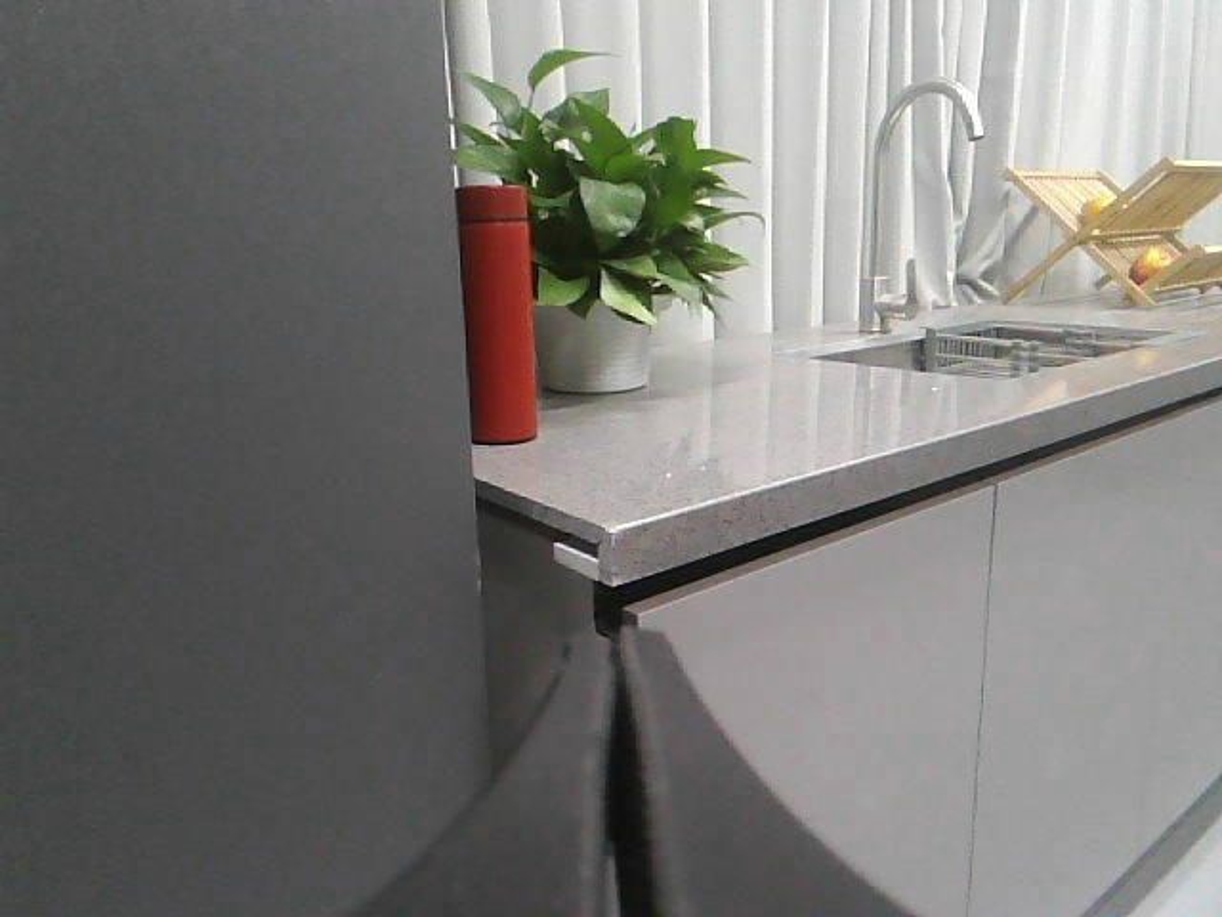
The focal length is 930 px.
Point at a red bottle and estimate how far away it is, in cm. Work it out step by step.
Position in the image: (493, 228)
Edges: (491, 186), (508, 442)
Size in pixels = sqrt((508 - 491)^2 + (442 - 186)^2) = 257 px
Physical size: about 24.0 cm
Distance = focal length * physical size / size in pixels = 930 * 24.0 / 257 = 86.8 cm
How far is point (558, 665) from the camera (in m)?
0.749
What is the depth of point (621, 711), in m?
0.092
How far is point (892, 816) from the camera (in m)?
0.965
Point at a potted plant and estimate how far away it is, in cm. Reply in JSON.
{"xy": [625, 209], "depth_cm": 102.0}
